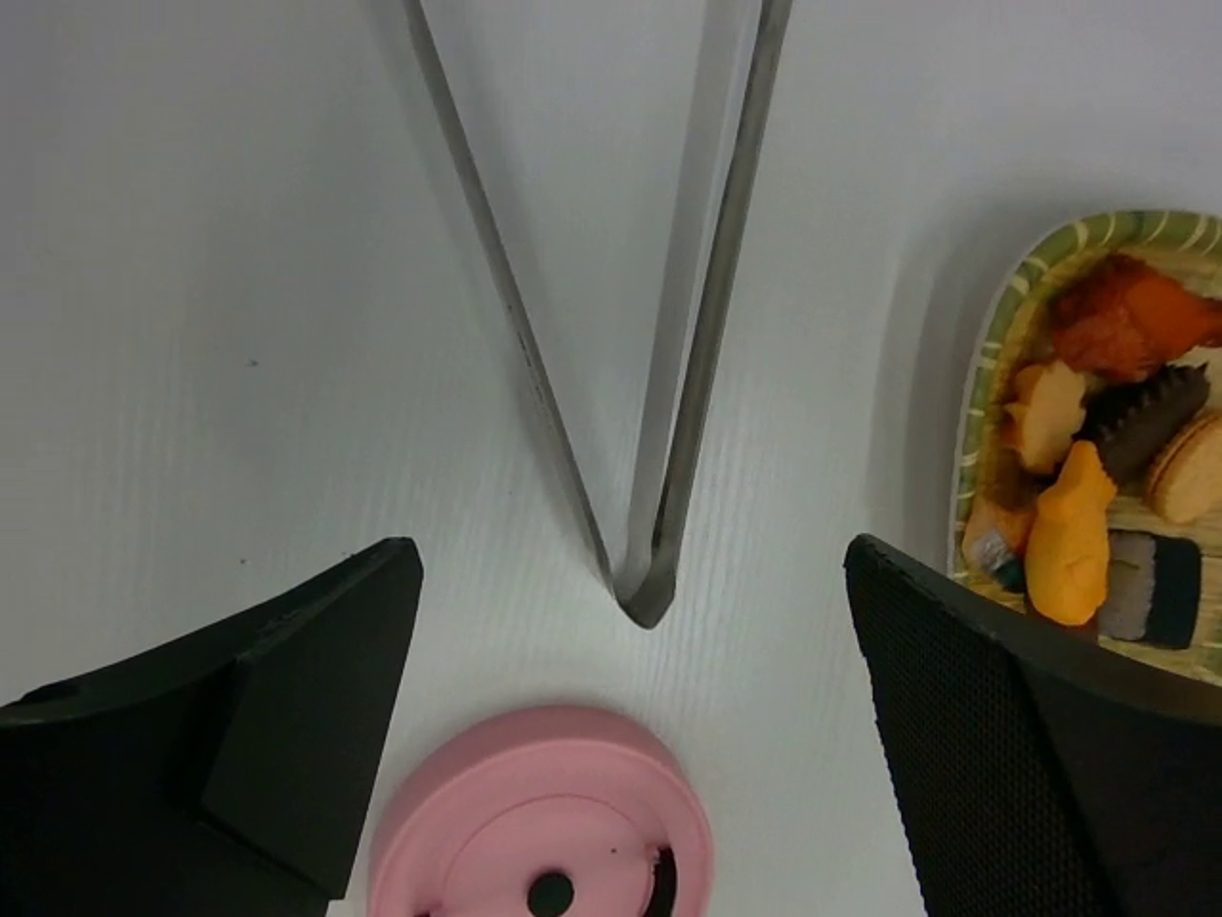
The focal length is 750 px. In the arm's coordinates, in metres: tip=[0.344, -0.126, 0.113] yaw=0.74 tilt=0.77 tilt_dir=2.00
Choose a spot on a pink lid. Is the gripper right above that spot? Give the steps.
Pink lid: pixel (554, 812)
Going straight down, the gripper lands at: (542, 474)
Offset right in the image: about -0.001 m
Offset up in the image: about -0.114 m
Image right, in the arm's axes = (cos(yaw), sin(yaw)) = (cos(0.74), sin(0.74)) = (0.738, 0.674)
Image up, in the arm's axes = (-sin(yaw), cos(yaw)) = (-0.674, 0.738)
Move = offset right * image right + offset up * image up = -0.001 * (0.738, 0.674) + (-0.114) * (-0.674, 0.738) = (0.076, -0.085) m
Target = tip + move = (0.344, -0.126) + (0.076, -0.085) = (0.420, -0.211) m
Distance to move = sqrt(0.076^2 + (-0.085)^2) = 0.114 m
Lined up (within 0.02 m)? 0.114 >= 0.02, so no
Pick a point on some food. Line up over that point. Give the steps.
Food: pixel (1127, 319)
Going straight down, the gripper lands at: (542, 474)
Offset right in the image: about 0.192 m
Offset up in the image: about 0.048 m
Image right, in the arm's axes = (cos(yaw), sin(yaw)) = (cos(0.74), sin(0.74)) = (0.738, 0.674)
Image up, in the arm's axes = (-sin(yaw), cos(yaw)) = (-0.674, 0.738)
Move = offset right * image right + offset up * image up = 0.192 * (0.738, 0.674) + 0.048 * (-0.674, 0.738) = (0.109, 0.165) m
Target = tip + move = (0.344, -0.126) + (0.109, 0.165) = (0.453, 0.039) m
Distance to move = sqrt(0.109^2 + 0.165^2) = 0.198 m
Already lined up (within 0.02 m)? 0.198 >= 0.02, so no
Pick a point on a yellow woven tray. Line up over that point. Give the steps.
Yellow woven tray: pixel (1177, 243)
Going straight down, the gripper lands at: (542, 474)
Offset right in the image: about 0.224 m
Offset up in the image: about 0.076 m
Image right, in the arm's axes = (cos(yaw), sin(yaw)) = (cos(0.74), sin(0.74)) = (0.738, 0.674)
Image up, in the arm's axes = (-sin(yaw), cos(yaw)) = (-0.674, 0.738)
Move = offset right * image right + offset up * image up = 0.224 * (0.738, 0.674) + 0.076 * (-0.674, 0.738) = (0.114, 0.207) m
Target = tip + move = (0.344, -0.126) + (0.114, 0.207) = (0.458, 0.081) m
Distance to move = sqrt(0.114^2 + 0.207^2) = 0.236 m
Already lined up (within 0.02 m)? 0.236 >= 0.02, so no
